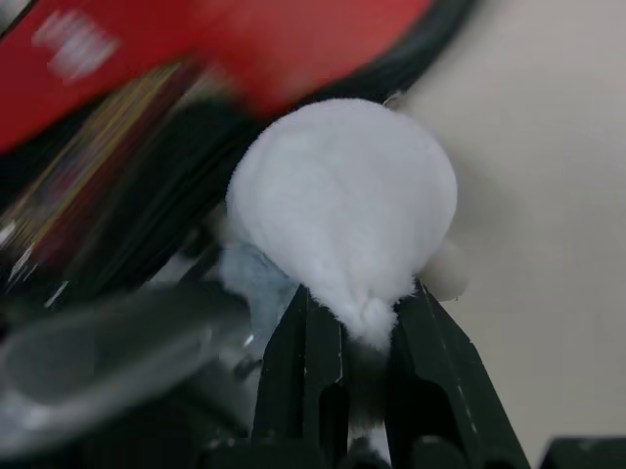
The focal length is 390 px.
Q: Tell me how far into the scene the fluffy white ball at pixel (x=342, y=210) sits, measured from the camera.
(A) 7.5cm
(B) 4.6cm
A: (A) 7.5cm
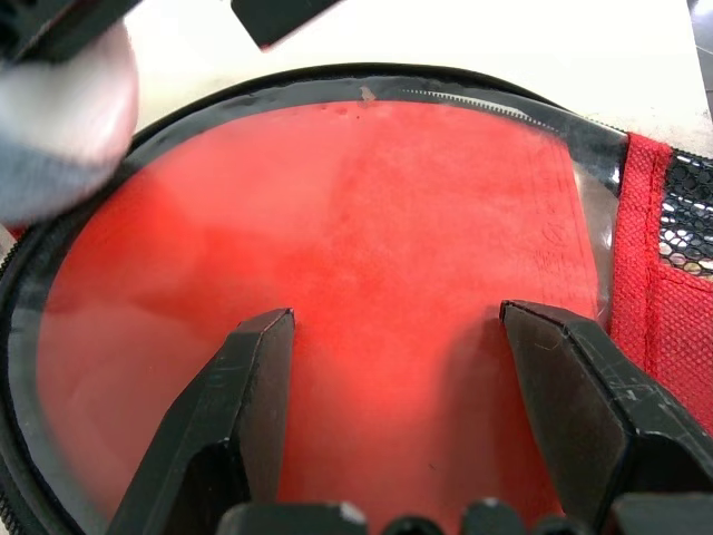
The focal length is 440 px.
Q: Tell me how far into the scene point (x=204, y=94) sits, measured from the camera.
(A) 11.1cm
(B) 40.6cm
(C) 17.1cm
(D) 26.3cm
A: (C) 17.1cm
